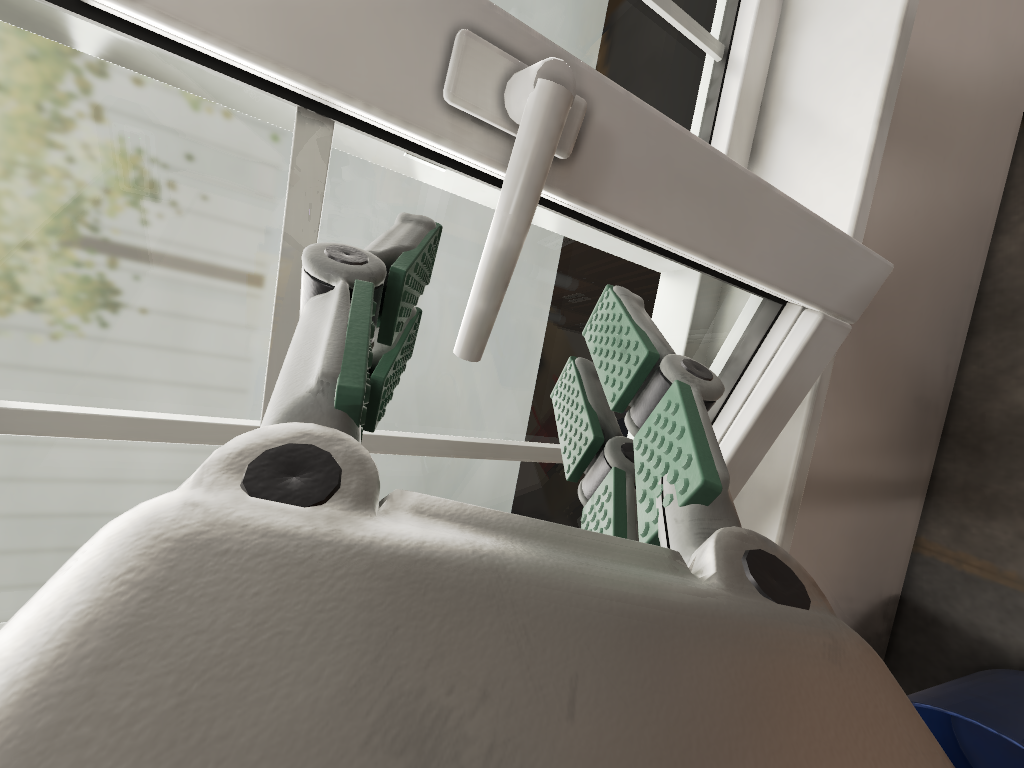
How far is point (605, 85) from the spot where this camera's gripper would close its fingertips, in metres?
0.17

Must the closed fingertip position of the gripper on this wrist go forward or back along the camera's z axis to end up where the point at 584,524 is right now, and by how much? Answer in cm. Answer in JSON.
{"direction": "back", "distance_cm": 2.2}

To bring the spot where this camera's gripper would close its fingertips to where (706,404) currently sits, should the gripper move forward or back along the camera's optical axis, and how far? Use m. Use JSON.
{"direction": "back", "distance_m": 0.037}

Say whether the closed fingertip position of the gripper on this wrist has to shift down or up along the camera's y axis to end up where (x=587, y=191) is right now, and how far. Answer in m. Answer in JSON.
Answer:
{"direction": "up", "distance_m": 0.098}

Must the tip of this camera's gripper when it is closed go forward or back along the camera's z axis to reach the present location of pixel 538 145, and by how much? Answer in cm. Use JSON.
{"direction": "forward", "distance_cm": 3.0}

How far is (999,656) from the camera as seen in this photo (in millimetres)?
693

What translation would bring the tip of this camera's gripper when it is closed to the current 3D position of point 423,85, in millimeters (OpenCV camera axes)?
(-37, -121, 49)

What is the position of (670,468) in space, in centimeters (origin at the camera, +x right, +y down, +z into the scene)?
(3.0, 1.6, 7.4)

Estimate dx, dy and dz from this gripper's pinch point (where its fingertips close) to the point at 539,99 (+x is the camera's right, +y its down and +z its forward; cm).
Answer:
(1.4, -9.8, 2.5)

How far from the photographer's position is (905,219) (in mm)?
607

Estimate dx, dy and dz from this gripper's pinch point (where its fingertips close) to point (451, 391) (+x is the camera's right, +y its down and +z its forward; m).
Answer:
(-0.331, 0.055, 2.039)

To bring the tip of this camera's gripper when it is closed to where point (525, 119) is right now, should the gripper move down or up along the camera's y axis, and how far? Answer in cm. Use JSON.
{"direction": "up", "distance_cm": 9.3}

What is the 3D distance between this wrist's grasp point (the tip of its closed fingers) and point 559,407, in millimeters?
35

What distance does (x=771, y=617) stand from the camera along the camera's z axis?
4.1 centimetres

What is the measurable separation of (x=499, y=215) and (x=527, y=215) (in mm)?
12

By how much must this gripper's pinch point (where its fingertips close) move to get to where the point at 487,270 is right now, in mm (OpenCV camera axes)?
(-8, -38, 50)

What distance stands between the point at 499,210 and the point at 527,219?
0.042ft

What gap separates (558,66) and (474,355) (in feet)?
0.41

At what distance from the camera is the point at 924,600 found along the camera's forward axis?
782mm

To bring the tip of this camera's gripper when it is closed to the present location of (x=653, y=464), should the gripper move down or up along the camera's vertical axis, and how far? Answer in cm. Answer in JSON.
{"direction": "down", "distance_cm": 3.0}
